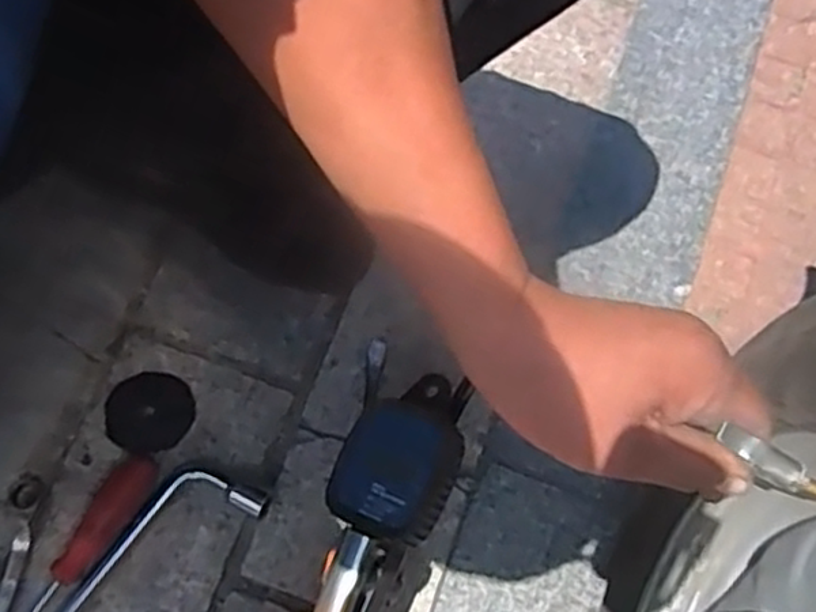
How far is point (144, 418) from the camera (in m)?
0.694
